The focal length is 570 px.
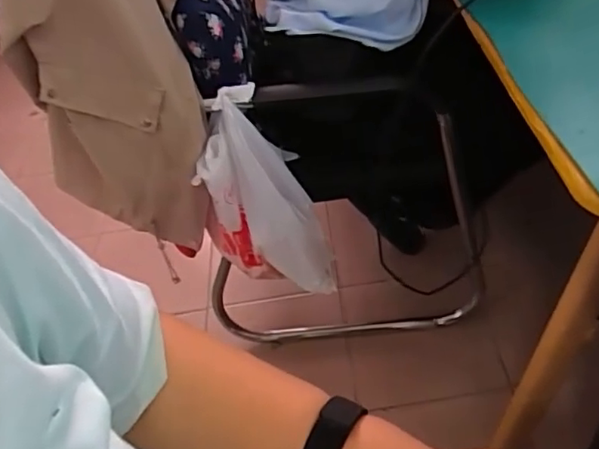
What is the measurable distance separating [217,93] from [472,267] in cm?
57.8

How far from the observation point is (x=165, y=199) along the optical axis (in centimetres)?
92.1

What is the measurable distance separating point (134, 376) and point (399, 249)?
1.04 meters

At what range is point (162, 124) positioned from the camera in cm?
84.1

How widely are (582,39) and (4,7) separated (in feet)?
2.42

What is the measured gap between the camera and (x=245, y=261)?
1.01 meters

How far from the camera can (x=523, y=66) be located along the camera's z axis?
748mm

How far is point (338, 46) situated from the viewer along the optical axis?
0.89 meters

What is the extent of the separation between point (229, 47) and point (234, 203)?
0.785ft

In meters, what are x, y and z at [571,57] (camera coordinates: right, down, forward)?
(0.371, -0.227, 0.719)

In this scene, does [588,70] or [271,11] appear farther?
[271,11]

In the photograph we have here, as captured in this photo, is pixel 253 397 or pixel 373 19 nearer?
pixel 253 397

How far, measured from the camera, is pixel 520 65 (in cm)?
74.8

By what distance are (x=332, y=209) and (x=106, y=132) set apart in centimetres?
57.7

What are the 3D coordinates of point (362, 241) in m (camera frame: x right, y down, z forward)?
(0.153, 0.036, 1.314)

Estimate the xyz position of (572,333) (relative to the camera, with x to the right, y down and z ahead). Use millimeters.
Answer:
(369, 145, 737)

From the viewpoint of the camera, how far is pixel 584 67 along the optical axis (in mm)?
724

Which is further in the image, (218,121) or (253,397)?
(218,121)

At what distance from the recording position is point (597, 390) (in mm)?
837

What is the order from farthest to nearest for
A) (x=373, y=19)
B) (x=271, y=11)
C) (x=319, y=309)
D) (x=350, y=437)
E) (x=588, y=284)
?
(x=319, y=309) > (x=271, y=11) > (x=373, y=19) > (x=588, y=284) > (x=350, y=437)

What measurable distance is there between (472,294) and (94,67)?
31.40 inches

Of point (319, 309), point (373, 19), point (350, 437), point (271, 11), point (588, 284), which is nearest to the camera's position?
point (350, 437)

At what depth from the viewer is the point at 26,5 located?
28.40 inches
